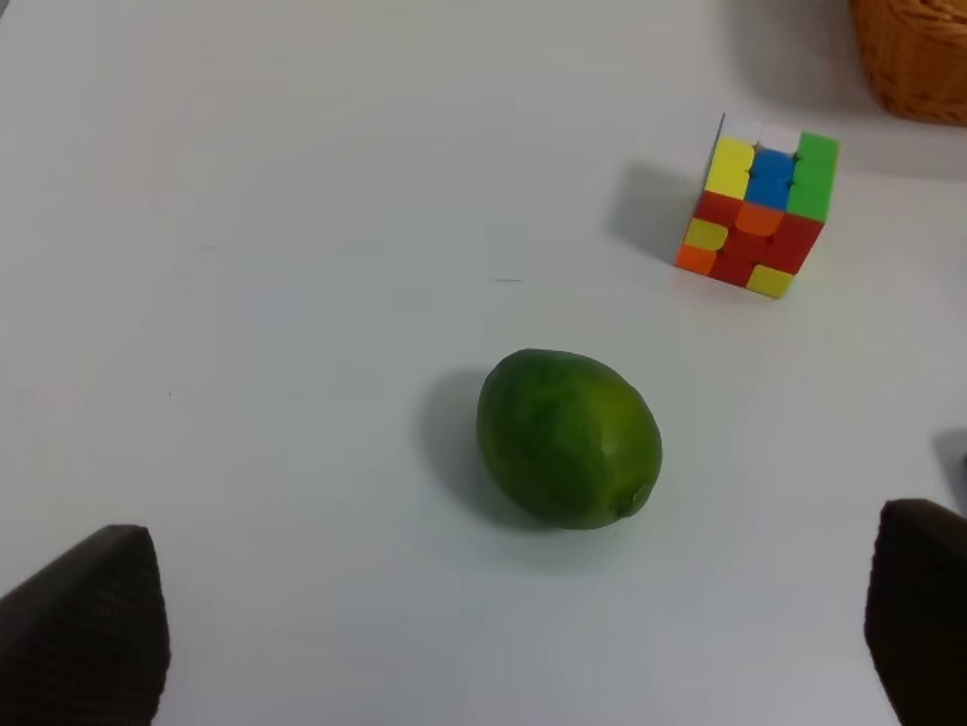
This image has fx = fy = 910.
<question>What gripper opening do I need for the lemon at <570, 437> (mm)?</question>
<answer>I'd say 54 millimetres.</answer>
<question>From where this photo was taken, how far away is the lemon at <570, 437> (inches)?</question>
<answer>The camera is 10.0 inches from the lemon at <570, 437>.</answer>
